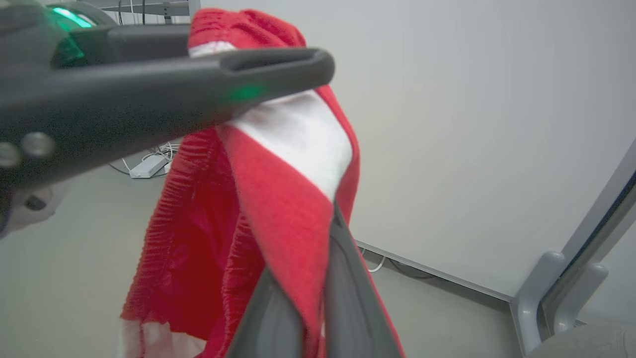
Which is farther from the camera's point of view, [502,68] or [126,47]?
[502,68]

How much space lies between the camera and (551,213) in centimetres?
47.4

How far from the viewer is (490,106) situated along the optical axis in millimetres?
452

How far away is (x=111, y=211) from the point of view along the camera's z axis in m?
0.879

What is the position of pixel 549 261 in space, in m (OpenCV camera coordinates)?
(0.507, 0.186, 0.507)

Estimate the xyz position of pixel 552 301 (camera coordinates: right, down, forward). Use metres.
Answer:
(0.550, 0.293, 0.537)

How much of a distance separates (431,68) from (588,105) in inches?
10.52

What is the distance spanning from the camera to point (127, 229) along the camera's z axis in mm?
804

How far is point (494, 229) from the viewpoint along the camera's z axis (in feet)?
1.767

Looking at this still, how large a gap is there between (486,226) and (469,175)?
131 mm

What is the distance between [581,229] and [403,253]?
0.375 meters

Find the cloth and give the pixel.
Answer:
[278, 208]

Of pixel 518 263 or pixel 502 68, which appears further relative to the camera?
pixel 518 263

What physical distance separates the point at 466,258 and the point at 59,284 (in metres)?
1.062

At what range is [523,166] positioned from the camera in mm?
465

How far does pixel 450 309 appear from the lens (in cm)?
63.2

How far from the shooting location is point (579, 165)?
0.423 metres

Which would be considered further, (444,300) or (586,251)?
(444,300)
